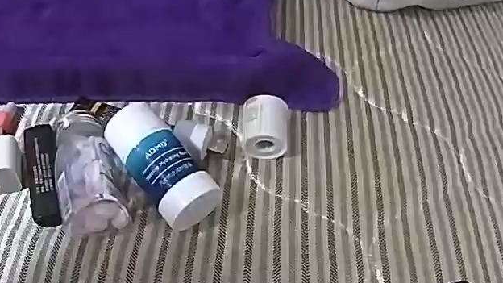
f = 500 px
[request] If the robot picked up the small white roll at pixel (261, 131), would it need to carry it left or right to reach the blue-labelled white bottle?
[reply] Left.
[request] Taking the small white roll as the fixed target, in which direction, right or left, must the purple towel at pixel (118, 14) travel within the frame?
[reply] Right.
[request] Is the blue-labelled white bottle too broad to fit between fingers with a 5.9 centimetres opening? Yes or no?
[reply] No.
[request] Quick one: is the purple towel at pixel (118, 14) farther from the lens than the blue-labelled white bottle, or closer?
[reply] Farther.
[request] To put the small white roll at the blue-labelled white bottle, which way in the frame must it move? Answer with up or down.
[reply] Down.
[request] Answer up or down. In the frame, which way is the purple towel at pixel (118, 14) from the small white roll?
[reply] Up.
